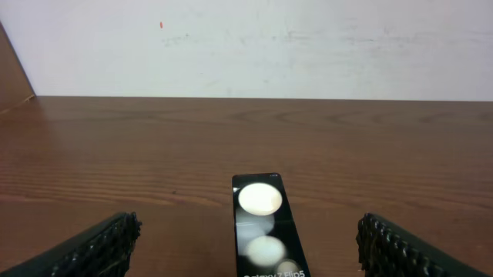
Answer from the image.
if the hand moves 0.2 metres straight ahead, does it still fall short of the flat black rectangular phone at 265,230
Return a boolean.
False

Quick one: is the flat black rectangular phone at 265,230 leftward of the tool tip? Return a boolean.
False

